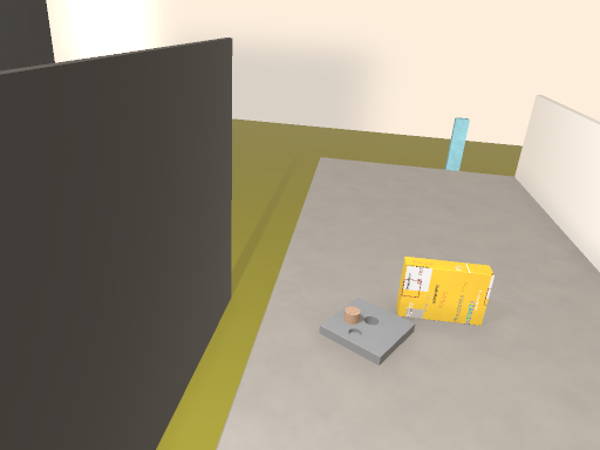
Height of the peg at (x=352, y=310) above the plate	1.8 cm
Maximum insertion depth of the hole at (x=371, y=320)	1.5 cm
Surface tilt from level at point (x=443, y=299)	90°
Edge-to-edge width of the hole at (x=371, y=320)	2.5 cm
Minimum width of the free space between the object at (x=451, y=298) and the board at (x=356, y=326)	2.0 cm
